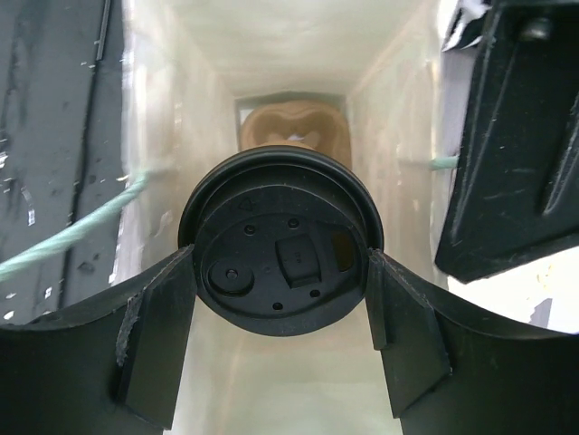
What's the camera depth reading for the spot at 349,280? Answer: 14.6 cm.
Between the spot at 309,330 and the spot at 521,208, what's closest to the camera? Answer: The spot at 521,208.
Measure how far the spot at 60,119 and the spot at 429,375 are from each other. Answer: 35.5 cm.
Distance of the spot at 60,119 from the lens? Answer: 31.4 cm.
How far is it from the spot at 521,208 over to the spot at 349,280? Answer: 7.0 cm.
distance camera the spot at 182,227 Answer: 14.7 cm.
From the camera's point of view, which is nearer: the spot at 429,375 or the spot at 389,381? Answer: The spot at 429,375.
